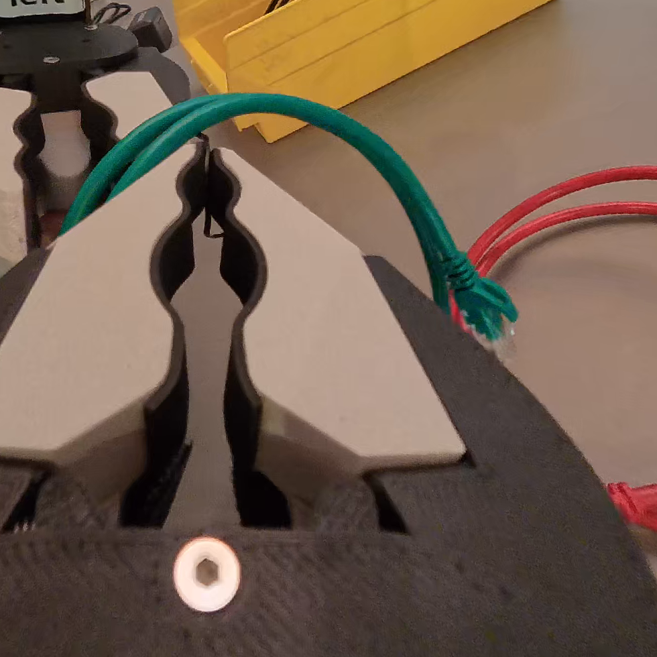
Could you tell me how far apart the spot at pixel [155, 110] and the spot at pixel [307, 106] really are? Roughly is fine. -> 5 centimetres
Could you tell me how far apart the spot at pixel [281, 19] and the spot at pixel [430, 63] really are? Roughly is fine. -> 14 centimetres
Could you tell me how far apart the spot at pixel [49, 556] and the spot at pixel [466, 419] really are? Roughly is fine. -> 5 centimetres
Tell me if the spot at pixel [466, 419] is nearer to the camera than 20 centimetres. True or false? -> true
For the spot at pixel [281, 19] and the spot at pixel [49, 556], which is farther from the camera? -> the spot at pixel [281, 19]
